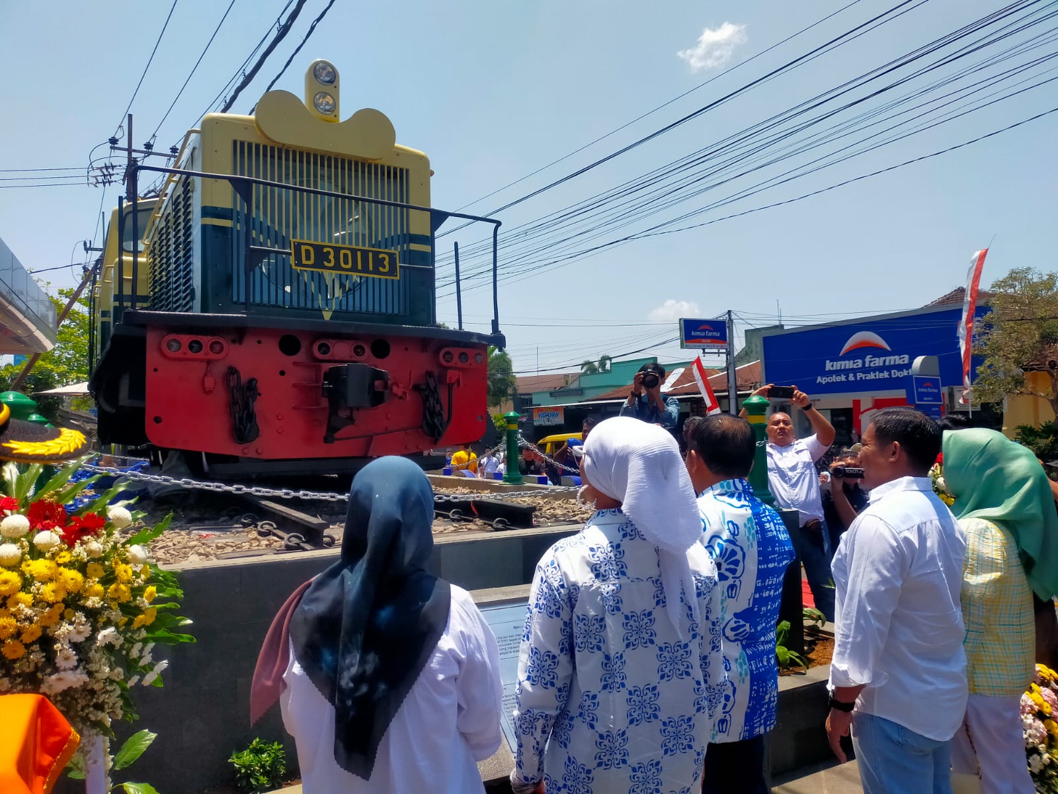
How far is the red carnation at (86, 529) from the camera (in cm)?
193.9
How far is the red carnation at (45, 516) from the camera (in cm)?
192.2
